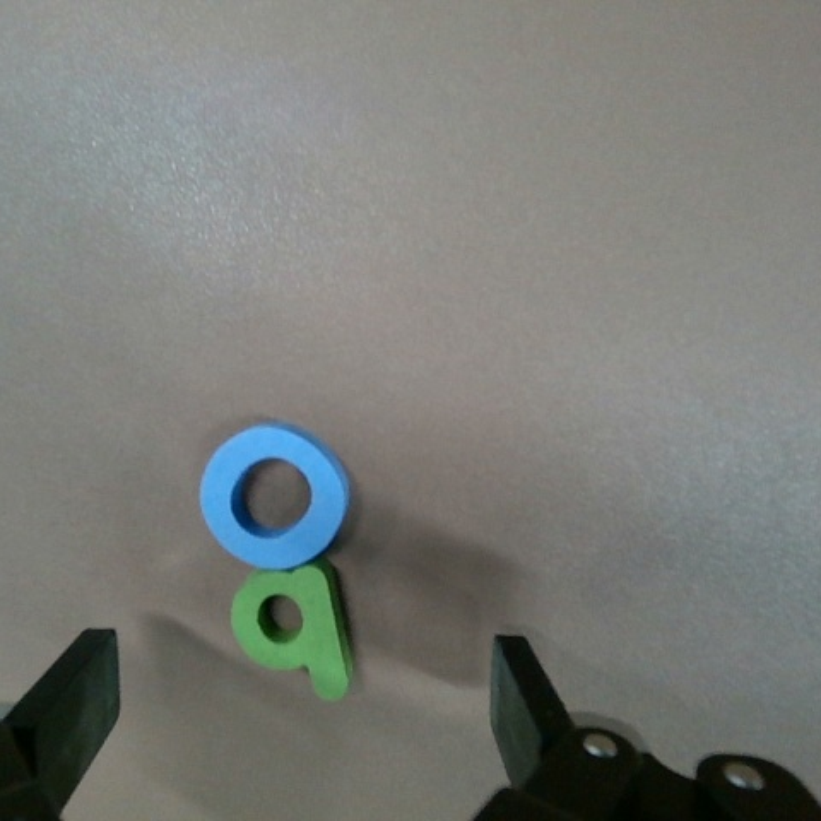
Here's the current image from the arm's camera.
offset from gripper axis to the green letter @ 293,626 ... 3 millimetres left, then 12 millimetres up
